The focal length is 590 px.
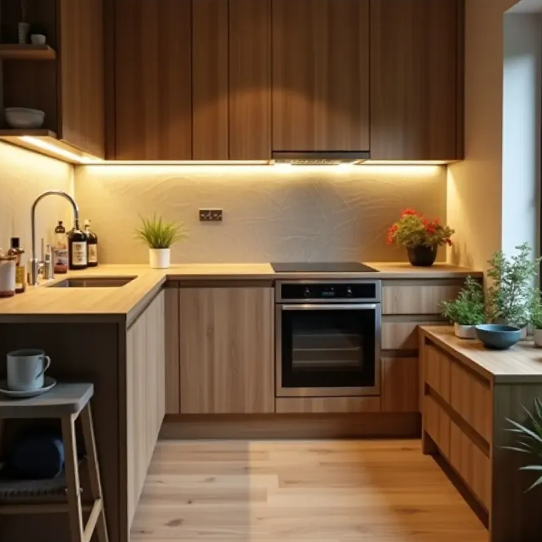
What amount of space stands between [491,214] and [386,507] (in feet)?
4.89

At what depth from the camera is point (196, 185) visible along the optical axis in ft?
11.8

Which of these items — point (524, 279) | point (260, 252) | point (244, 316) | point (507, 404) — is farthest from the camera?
point (260, 252)

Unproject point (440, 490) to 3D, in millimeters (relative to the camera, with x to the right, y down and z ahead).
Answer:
(738, 957, 2623)

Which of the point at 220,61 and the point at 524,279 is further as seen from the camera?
the point at 220,61

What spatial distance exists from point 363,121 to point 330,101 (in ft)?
0.71

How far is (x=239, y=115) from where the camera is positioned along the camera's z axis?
10.7 ft

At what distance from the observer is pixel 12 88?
237 cm

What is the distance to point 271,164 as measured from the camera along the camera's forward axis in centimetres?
357

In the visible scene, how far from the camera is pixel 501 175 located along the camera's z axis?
2.84 m

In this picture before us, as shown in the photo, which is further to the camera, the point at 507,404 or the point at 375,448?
the point at 375,448

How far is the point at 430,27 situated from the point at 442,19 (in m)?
0.08

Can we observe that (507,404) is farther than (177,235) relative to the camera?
No

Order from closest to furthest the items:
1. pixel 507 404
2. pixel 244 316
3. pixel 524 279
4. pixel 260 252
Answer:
pixel 507 404, pixel 524 279, pixel 244 316, pixel 260 252

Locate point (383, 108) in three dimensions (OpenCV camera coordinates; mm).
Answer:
(633, -916, 3296)

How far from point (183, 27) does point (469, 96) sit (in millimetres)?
1627

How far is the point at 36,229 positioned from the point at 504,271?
7.26ft

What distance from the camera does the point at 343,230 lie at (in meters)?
3.66

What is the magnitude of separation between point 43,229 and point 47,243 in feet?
0.27

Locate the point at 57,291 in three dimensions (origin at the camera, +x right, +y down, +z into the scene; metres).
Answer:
(-0.86, 0.08, 2.39)

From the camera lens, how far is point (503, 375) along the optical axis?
2.10m

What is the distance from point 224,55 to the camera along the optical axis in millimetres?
3223

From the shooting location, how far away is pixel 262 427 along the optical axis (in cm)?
322
